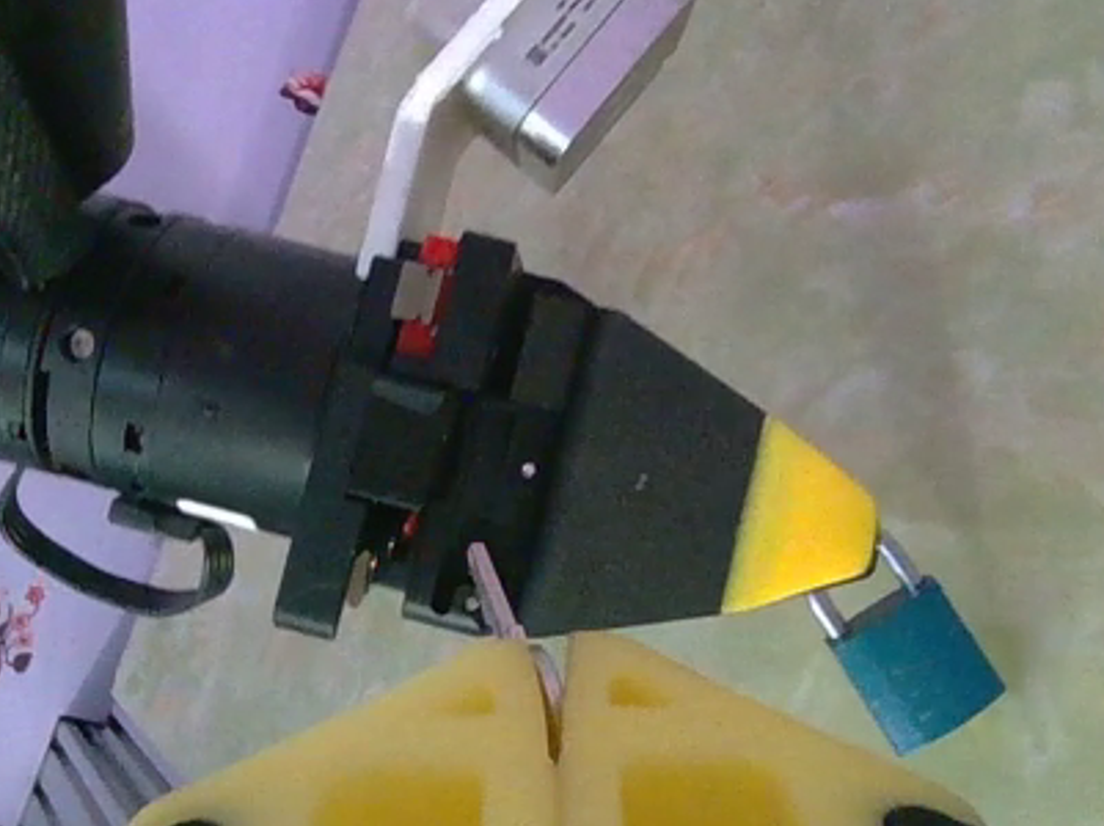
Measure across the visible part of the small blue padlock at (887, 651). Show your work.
Physical size ≈ 2.3 cm
Opposite edges: (849, 677), (950, 610)
Apparent size = √((950 − 849)² + (677 − 610)²) = 121 px
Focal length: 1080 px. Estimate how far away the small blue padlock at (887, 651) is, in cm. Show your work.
Distance from the camera = focal length × physical size ÷ apparent size = 1080 × 2.3 ÷ 121 = 20.5 cm
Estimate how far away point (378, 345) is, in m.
0.167
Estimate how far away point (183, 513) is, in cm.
20.1
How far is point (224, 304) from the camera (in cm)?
18.9
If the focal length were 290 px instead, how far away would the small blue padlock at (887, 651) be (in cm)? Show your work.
Distance from the camera = focal length × physical size ÷ apparent size = 290 × 2.3 ÷ 121 = 5.5 cm
